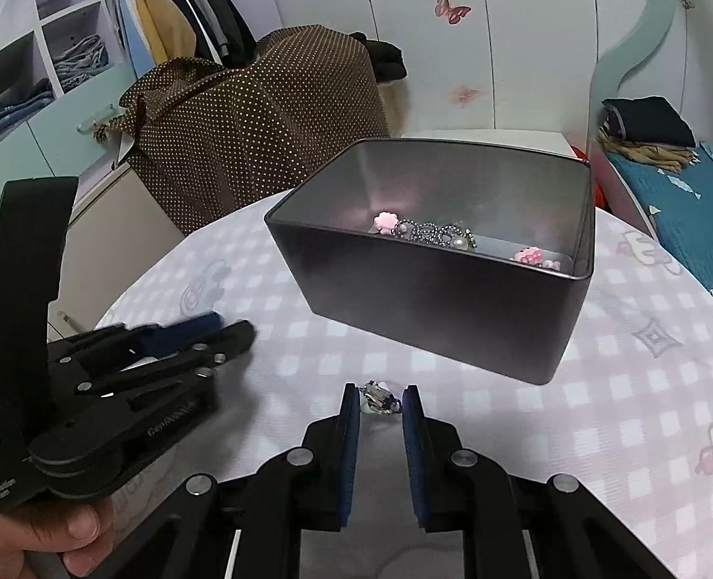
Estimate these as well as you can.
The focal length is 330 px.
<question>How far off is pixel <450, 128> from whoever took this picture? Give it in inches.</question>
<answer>45.3</answer>
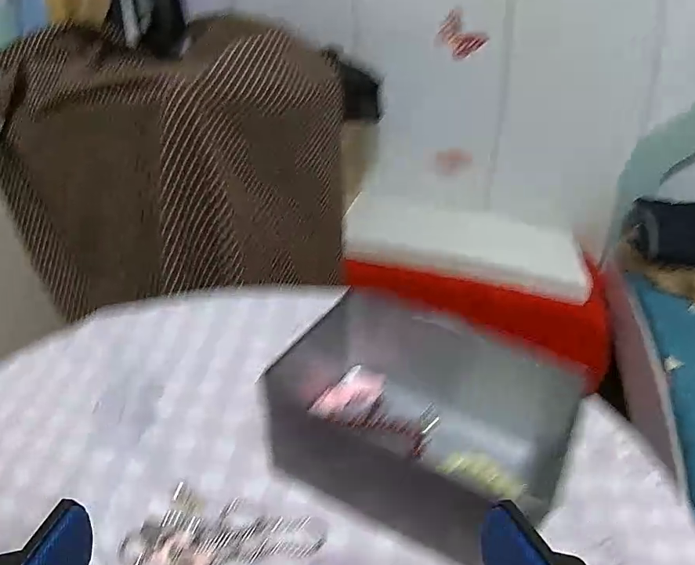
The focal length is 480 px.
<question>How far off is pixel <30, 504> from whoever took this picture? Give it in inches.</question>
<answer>8.4</answer>
